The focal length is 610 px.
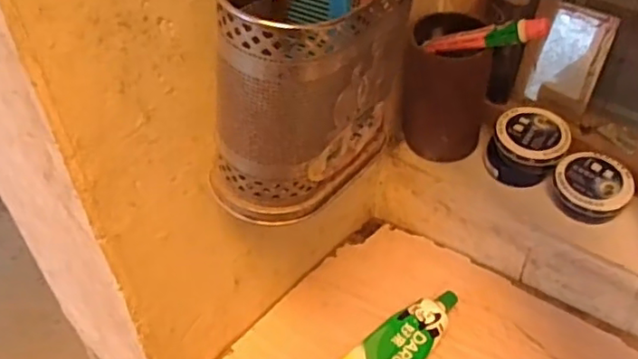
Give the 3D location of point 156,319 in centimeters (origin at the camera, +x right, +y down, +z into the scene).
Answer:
(-13.1, 11.3, 49.3)

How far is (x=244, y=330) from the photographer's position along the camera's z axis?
0.63 m

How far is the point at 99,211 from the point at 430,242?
0.43m

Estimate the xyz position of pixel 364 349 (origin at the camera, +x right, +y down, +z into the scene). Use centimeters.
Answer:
(4.3, 16.3, 58.8)

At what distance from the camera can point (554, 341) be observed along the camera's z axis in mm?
606

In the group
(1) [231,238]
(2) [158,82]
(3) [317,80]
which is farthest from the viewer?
(1) [231,238]

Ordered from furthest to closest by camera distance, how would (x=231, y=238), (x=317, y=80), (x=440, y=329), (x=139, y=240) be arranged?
(x=440, y=329) > (x=231, y=238) > (x=139, y=240) > (x=317, y=80)

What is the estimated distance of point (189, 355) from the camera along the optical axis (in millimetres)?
562

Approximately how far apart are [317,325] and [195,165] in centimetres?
25.9

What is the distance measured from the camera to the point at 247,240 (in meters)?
0.56

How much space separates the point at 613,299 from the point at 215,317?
0.38m

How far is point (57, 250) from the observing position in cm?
58.5

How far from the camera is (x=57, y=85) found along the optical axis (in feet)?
1.09

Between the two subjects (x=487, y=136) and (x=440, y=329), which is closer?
(x=440, y=329)

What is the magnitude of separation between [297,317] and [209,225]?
19.5 centimetres

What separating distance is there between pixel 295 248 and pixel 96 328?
0.715 feet

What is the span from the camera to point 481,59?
1.897 ft

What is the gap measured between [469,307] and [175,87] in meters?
0.40

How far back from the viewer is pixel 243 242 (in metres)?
0.55

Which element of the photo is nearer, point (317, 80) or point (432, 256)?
point (317, 80)

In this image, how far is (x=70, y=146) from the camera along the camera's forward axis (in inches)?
13.97

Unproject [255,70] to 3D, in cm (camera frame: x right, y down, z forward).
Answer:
(-3.5, -6.0, 33.5)

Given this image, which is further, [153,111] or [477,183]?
[477,183]
